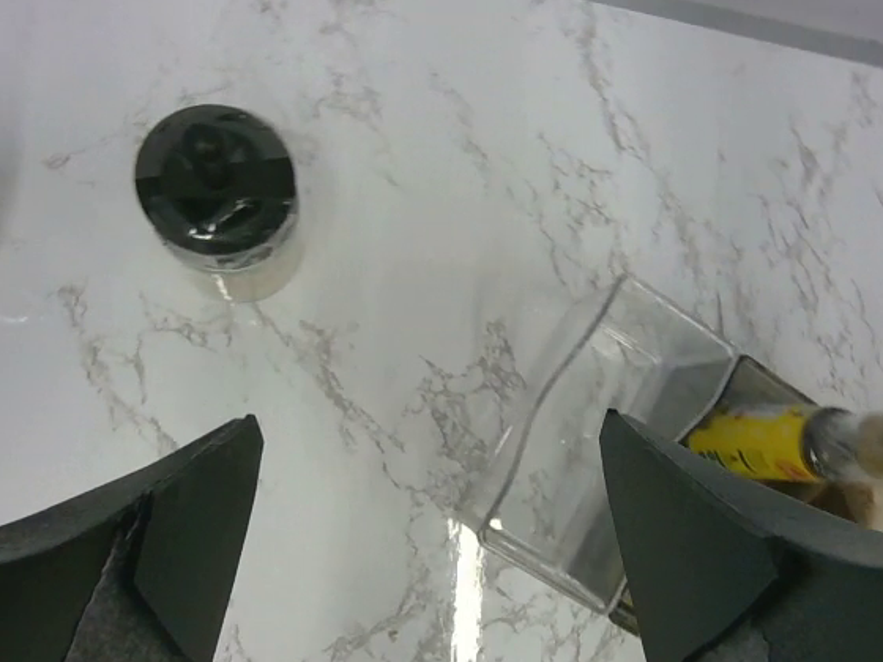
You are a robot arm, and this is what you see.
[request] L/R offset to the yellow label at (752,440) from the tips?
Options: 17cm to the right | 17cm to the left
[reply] 17cm to the right
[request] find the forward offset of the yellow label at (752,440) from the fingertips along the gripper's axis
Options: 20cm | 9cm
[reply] 9cm
